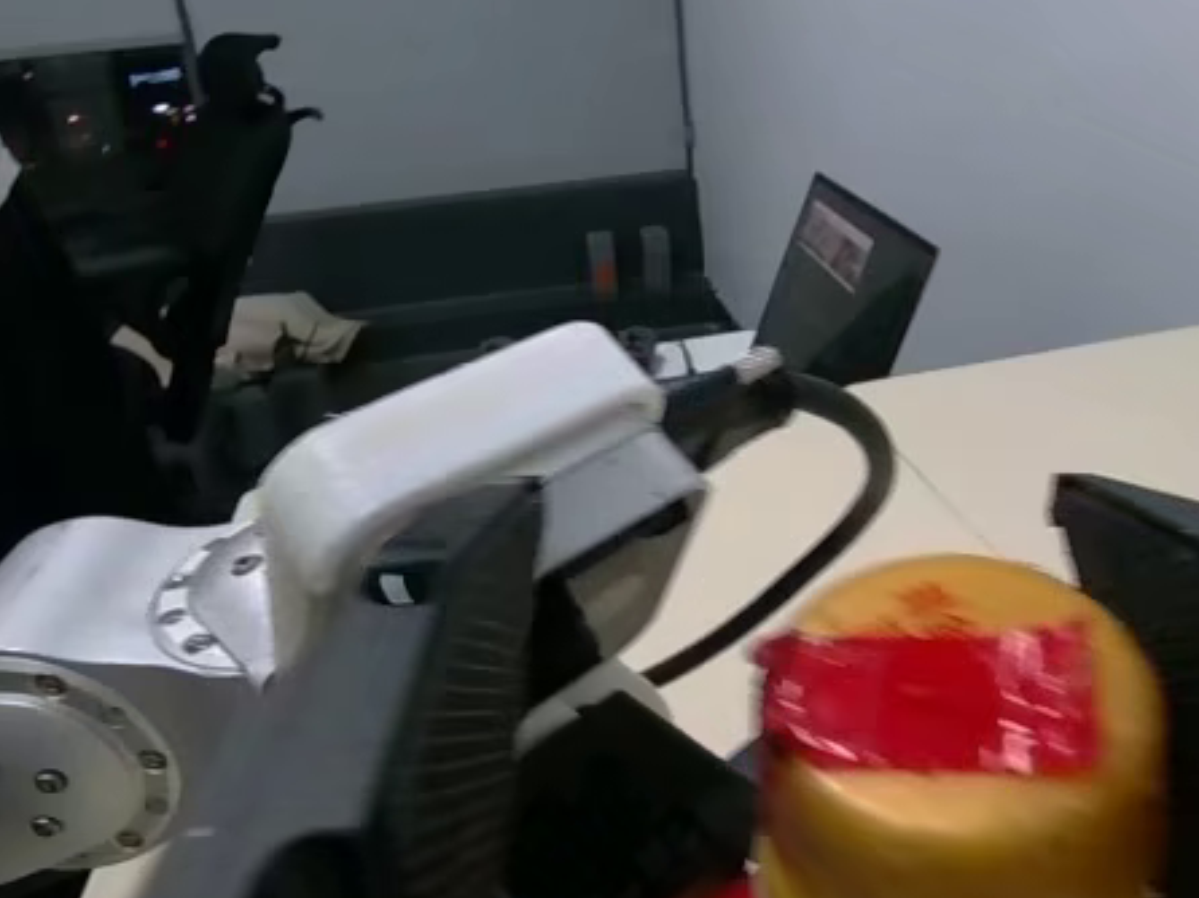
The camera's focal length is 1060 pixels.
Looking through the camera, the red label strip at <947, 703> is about 7.9 cm away.
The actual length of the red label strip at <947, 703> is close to 2.5 cm.
